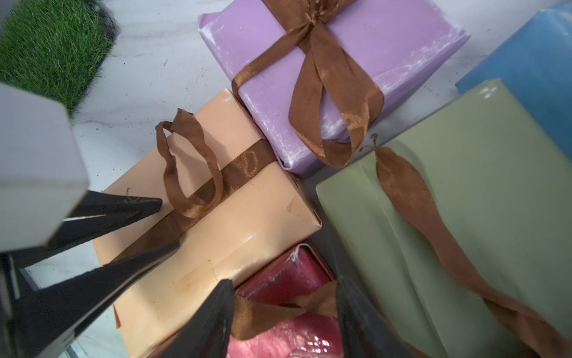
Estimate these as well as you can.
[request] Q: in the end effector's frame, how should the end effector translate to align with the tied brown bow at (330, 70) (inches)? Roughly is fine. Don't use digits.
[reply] One inch right / three inches up
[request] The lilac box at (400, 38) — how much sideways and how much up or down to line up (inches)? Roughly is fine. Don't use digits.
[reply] Three inches right / four inches up
